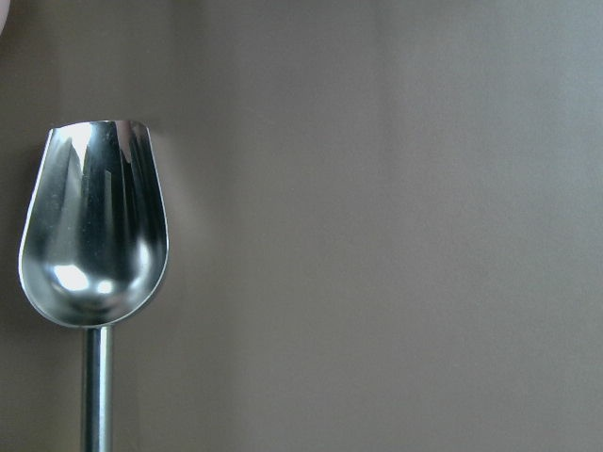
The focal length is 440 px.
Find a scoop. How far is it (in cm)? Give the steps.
Position in the image: (91, 226)
Edge pixels: (18, 267), (152, 296)
Apparent size = √((152 − 18)² + (296 − 267)²) = 137 px
Physical size ≈ 8.7 cm
Distance = focal length × physical size / apparent size = 440 × 8.7 / 137 = 27.9 cm
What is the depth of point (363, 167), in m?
0.320
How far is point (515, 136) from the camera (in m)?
0.320
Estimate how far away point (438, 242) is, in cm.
32.0
